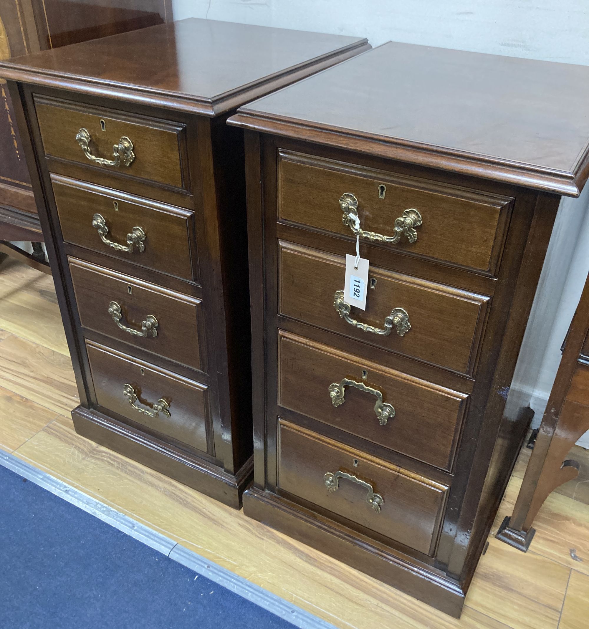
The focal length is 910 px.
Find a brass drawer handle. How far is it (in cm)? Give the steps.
Location: (398, 226)
Edge pixels: (342, 210), (416, 232)
Span in pixels = √((416 - 342)² + (232 - 210)²) = 77 px
Physical span ≈ 10.7 cm
Distance = focal length · physical span / span in pixels = 910 · 10.7 / 77 = 126.5 cm
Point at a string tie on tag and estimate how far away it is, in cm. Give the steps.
Location: (357, 242)
Edge pixels: (357, 216), (357, 270)
Span in pixels = 270 - 216 = 54 px
Physical span ≈ 7.4 cm
Distance = focal length · physical span / span in pixels = 910 · 7.4 / 54 = 124.7 cm
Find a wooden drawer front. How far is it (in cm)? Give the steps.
Location: (435, 204)
Edge pixels: (280, 181), (503, 236)
Span in pixels = √((503 - 280)² + (236 - 181)²) = 230 px
Physical span ≈ 30.9 cm
Distance = focal length · physical span / span in pixels = 910 · 30.9 / 230 = 122.3 cm
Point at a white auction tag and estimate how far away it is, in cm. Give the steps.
Location: (355, 282)
Edge pixels: (354, 255), (357, 307)
Span in pixels = √((357 - 354)² + (307 - 255)²) = 52 px
Physical span ≈ 7.5 cm
Distance = focal length · physical span / span in pixels = 910 · 7.5 / 52 = 131.2 cm
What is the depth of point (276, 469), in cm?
163.4
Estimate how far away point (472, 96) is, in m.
1.32
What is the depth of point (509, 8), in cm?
153.8
